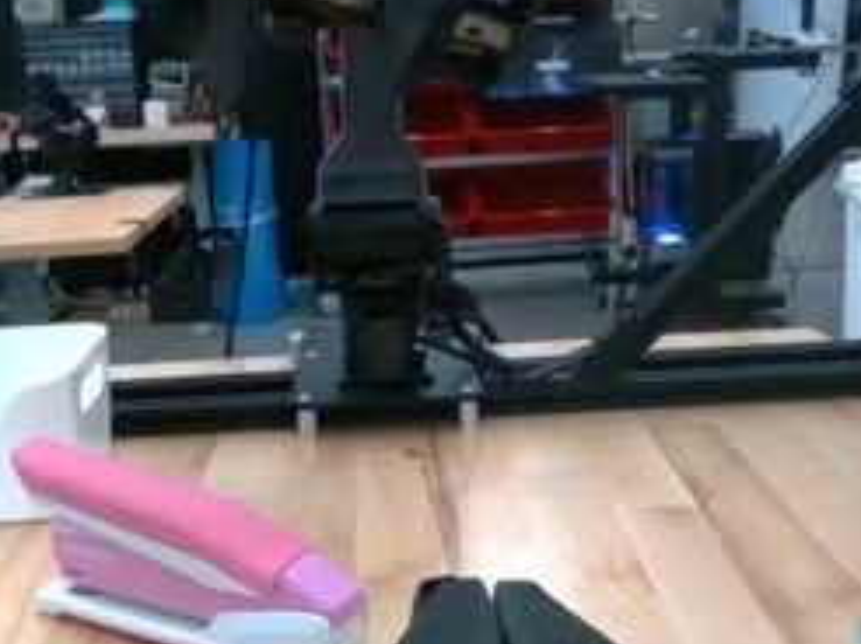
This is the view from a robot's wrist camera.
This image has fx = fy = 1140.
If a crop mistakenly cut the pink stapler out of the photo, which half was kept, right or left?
right
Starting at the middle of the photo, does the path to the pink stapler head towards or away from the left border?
towards
